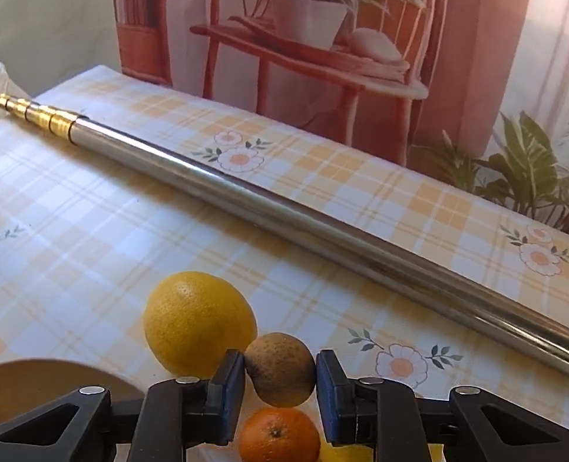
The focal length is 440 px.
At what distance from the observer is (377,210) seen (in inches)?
13.61

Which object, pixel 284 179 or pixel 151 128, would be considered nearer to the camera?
pixel 284 179

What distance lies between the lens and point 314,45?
26.71 inches

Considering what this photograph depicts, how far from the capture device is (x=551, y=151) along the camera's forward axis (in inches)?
21.23

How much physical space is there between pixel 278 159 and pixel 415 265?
0.177 m

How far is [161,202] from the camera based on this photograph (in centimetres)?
33.9

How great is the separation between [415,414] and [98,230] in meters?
0.289

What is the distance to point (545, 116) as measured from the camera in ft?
1.712

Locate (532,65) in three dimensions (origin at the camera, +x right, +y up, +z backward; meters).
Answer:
(0.331, 0.227, -0.494)

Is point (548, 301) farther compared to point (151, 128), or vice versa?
point (151, 128)

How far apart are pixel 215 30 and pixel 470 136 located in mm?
498

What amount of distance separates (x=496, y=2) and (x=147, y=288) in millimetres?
540

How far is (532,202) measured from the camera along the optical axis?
594 mm

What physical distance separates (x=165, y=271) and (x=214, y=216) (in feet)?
0.205

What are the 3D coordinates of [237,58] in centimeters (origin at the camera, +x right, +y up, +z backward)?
(-8.8, 32.7, -78.8)

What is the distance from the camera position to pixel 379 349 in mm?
250

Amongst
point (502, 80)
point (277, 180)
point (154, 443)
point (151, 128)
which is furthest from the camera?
point (502, 80)

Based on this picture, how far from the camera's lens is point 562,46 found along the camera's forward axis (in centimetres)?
45.0

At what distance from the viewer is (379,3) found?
0.576 metres

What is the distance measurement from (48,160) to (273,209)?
0.243 metres

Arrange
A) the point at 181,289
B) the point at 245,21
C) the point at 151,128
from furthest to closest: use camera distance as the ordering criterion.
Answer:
the point at 245,21 → the point at 151,128 → the point at 181,289

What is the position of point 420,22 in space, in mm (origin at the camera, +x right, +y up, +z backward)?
(193, 300, -560)

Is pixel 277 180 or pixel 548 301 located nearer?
pixel 548 301
